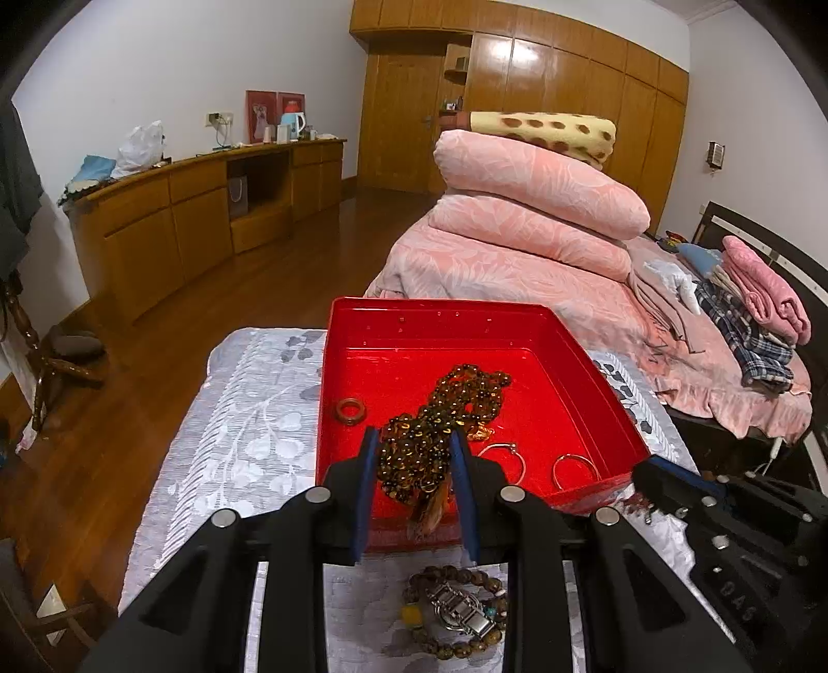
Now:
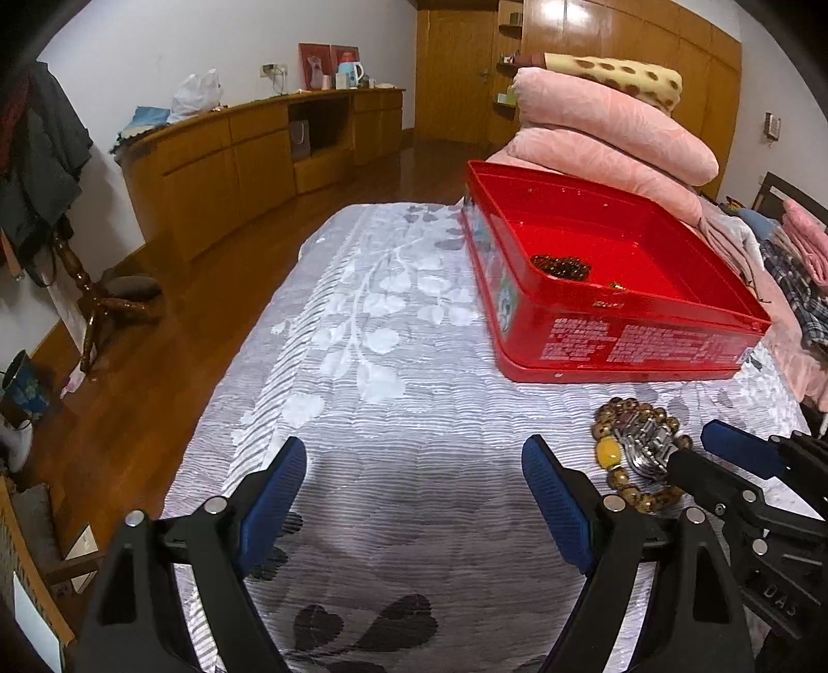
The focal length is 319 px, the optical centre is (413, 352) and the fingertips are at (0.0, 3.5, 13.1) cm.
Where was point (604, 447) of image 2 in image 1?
[407, 612]
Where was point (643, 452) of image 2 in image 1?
[446, 616]
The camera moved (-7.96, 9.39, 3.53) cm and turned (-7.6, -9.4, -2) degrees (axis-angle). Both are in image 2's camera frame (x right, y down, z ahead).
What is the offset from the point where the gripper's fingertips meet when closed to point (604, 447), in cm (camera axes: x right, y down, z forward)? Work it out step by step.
Same point in image 1: (407, 612)
Lens distortion: too large to triangulate
Depth by eye ≈ 13.3 cm
Right of the camera ≈ 9.5 cm
Down from the camera ≈ 4.7 cm
Offset = (right, down, depth) - fingertips = (9.5, 4.7, 13.3) - (0.0, 3.5, 13.1) = (9.5, 1.2, 0.2) cm
Would closing now pinch that exact spot? no
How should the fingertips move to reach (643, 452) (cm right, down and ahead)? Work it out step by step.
Same point in image 1: (446, 616)
Lens distortion: too large to triangulate
Depth by eye ≈ 12.8 cm
Right of the camera ≈ 12.0 cm
Down from the camera ≈ 5.2 cm
Offset = (right, down, depth) - fingertips = (12.0, 5.2, 12.8) - (0.0, 3.5, 13.1) = (12.0, 1.7, -0.3) cm
Would closing now pinch that exact spot? no
